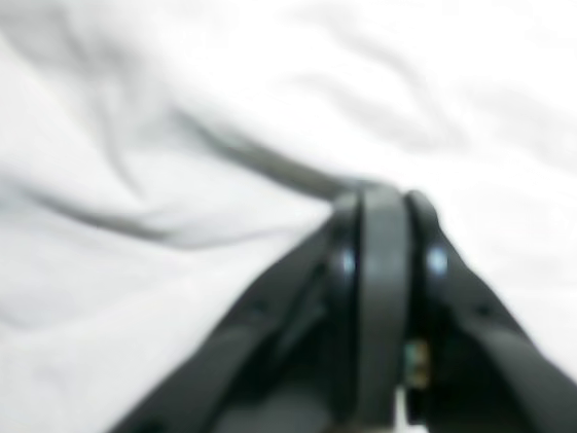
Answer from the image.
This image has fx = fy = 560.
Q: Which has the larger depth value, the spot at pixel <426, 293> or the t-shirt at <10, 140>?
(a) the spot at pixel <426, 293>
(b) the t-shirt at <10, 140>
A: (b) the t-shirt at <10, 140>
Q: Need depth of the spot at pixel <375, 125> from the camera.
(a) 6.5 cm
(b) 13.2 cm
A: (b) 13.2 cm
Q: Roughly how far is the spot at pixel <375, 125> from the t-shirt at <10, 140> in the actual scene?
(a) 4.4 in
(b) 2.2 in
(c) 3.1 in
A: (c) 3.1 in
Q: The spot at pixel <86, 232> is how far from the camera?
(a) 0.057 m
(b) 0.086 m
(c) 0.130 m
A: (c) 0.130 m
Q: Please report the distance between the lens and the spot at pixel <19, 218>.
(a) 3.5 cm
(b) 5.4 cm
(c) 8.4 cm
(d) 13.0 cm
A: (d) 13.0 cm
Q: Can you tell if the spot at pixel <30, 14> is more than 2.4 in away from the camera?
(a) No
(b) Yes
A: (b) Yes
